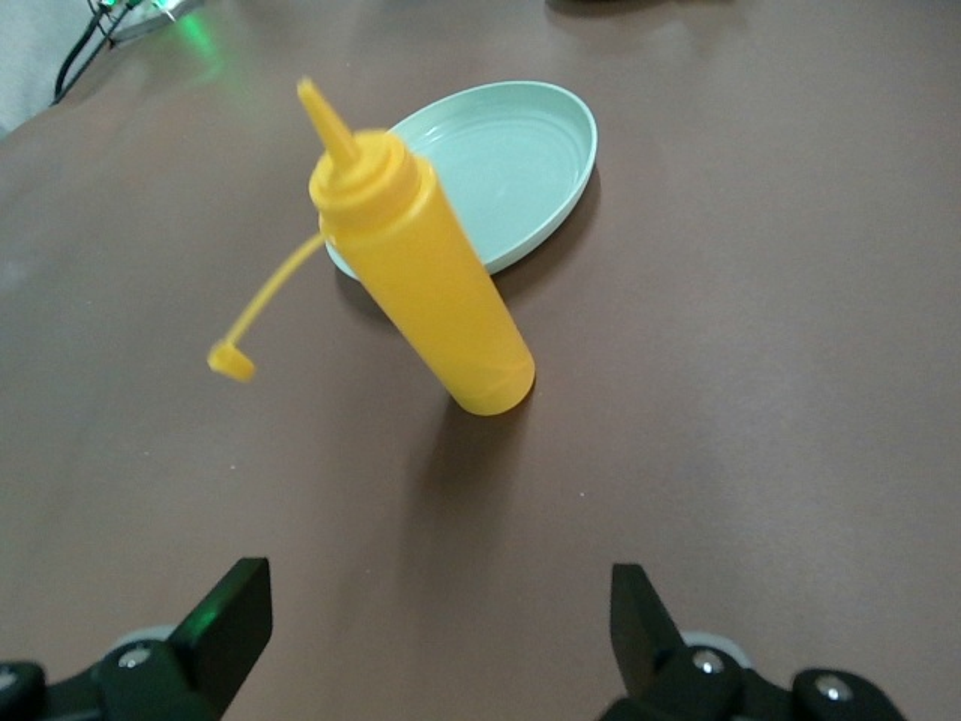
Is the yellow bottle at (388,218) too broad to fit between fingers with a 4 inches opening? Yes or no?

no

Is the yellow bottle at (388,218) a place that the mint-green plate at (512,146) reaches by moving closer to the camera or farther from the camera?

closer

